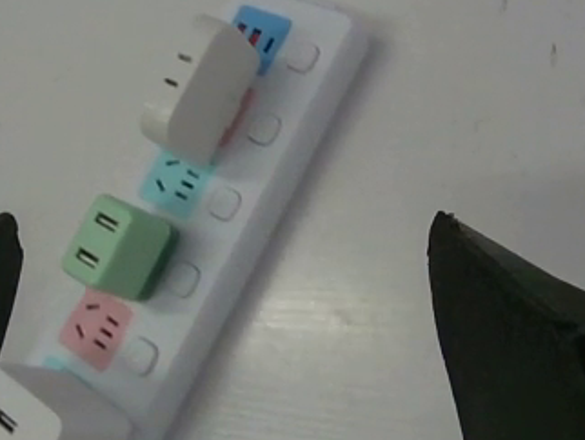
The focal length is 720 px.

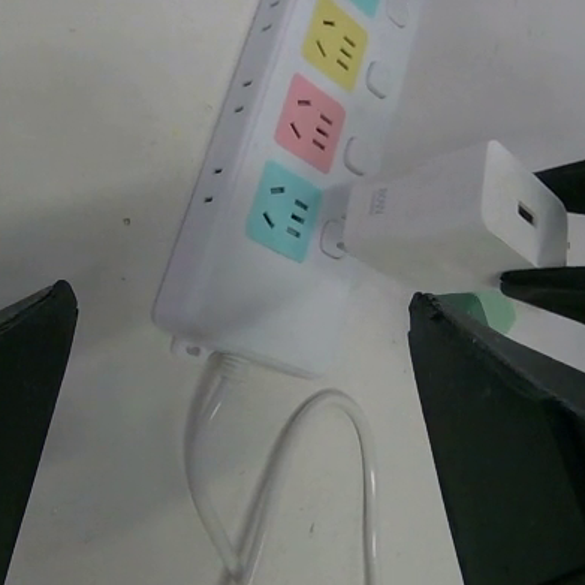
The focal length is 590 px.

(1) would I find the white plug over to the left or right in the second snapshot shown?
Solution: Right
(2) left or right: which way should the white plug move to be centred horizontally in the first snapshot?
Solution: Right
